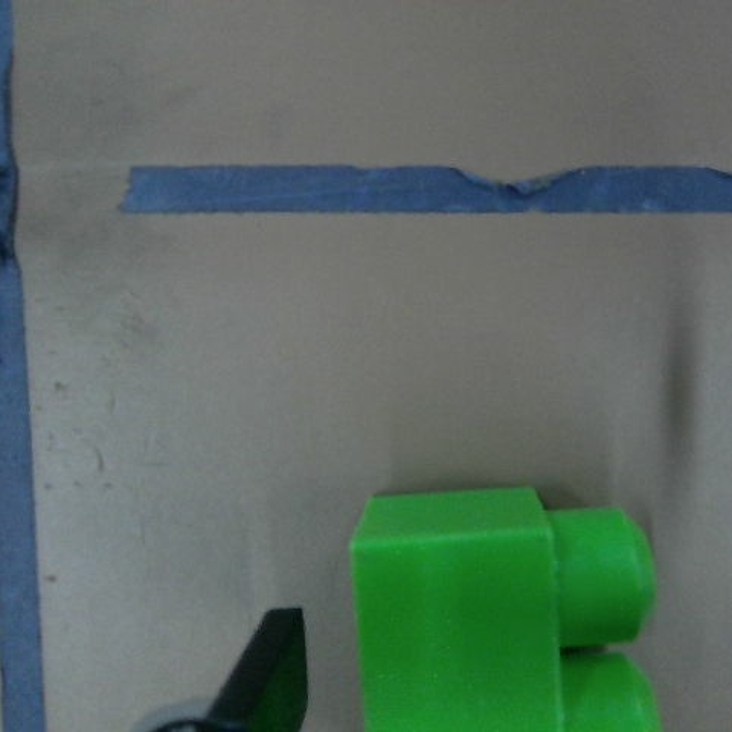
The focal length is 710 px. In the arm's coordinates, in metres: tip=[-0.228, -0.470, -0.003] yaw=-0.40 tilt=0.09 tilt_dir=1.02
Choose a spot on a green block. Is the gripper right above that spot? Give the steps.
Green block: at (481, 583)
Spot straight below the gripper: (517, 621)
Offset right in the picture ≈ -0.009 m
Offset up in the picture ≈ 0.018 m
Picture right, in the arm's axes = (cos(yaw), sin(yaw)) = (cos(-0.40), sin(-0.40)) = (0.921, -0.389)
Picture up, in the arm's axes = (-sin(yaw), cos(yaw)) = (0.389, 0.921)
Move = offset right · picture right + offset up · picture up = -0.009 · (0.921, -0.389) + 0.018 · (0.389, 0.921) = (-0.001, 0.020) m
Target = tip + move = (-0.228, -0.470) + (-0.001, 0.020) = (-0.229, -0.450) m
Distance to move = √((-0.001)² + 0.020²) = 0.02002 m
Lined up (within 0.02 m)? 0.02002 ≥ 0.02, so no
